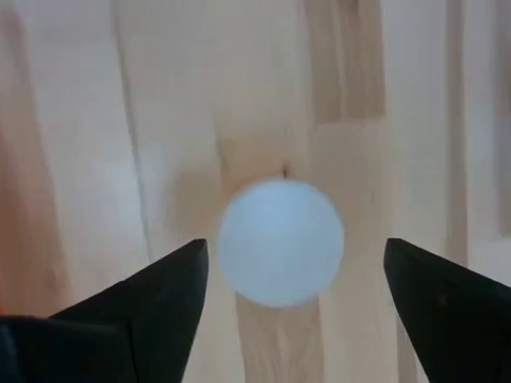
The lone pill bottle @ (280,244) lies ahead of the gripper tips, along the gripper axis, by 1 centimeter.
